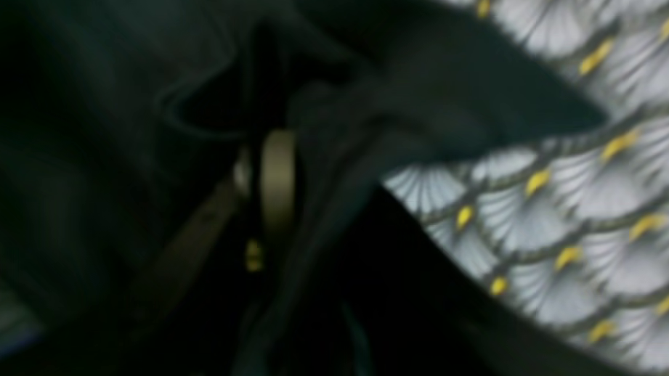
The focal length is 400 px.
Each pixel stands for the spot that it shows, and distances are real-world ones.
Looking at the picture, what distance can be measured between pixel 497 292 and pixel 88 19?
0.17 m

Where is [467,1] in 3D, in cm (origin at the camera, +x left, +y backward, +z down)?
(-4.2, -12.9, -5.9)

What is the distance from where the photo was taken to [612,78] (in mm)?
135

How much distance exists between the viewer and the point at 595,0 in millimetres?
128

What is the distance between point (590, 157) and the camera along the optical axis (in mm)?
142

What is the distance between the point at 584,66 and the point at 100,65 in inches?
6.25

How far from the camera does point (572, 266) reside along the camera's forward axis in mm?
151

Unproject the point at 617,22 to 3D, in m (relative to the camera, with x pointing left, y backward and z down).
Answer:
(-0.088, -0.130, -0.052)

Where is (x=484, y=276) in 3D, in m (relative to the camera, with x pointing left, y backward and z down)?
(-0.055, -0.153, 0.033)

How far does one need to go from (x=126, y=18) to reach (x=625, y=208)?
18.2 cm

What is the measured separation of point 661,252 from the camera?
14.8 cm

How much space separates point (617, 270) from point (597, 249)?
0.01m

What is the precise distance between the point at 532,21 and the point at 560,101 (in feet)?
0.09

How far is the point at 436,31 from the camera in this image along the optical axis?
0.418 feet

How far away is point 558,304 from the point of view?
0.15m

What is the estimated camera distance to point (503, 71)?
0.425 ft

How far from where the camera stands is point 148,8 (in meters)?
0.12

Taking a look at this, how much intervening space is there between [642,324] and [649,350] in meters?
0.01
